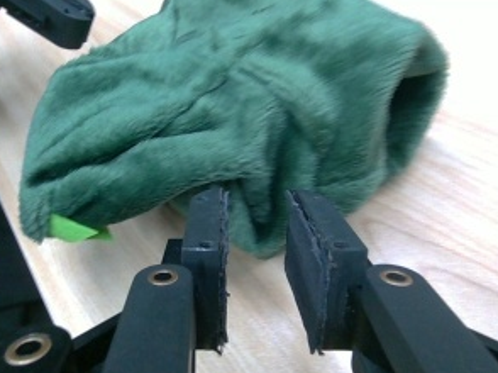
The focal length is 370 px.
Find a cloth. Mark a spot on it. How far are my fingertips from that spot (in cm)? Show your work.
Where the fingertips would meet: at (253, 216), depth: about 11.2 cm
Cloth: at (261, 94), depth: about 12.5 cm
Forward = object depth - fingertip depth = 12.5 - 11.2 = 1.3 cm
Right of the fingertips: about 0.4 cm
Down from the fingertips: about -4.1 cm
Distance = sqrt(forward^2 + right^2 + down^2) = sqrt(1.3^2 + 0.4^2 + (-4.1)^2) = 4.3 cm
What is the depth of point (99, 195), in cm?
12.8
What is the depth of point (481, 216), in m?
0.147
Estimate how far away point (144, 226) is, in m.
0.186
